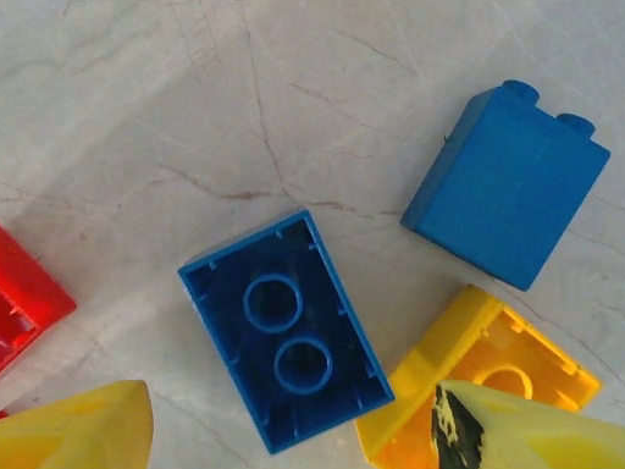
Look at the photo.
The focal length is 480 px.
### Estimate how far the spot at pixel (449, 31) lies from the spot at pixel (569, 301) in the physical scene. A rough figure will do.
0.08 metres

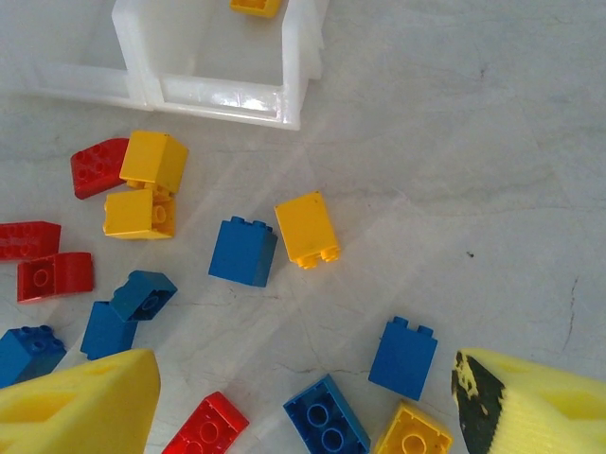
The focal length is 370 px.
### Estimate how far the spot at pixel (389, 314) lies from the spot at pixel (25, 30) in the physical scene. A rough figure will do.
0.35 metres

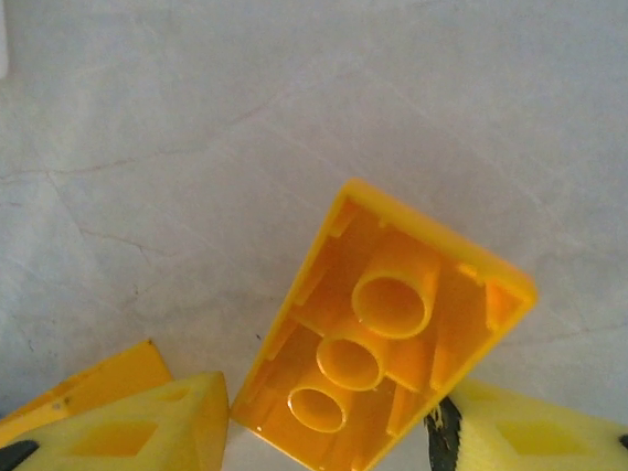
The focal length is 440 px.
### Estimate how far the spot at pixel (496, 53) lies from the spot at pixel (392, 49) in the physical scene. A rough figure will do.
0.02 metres

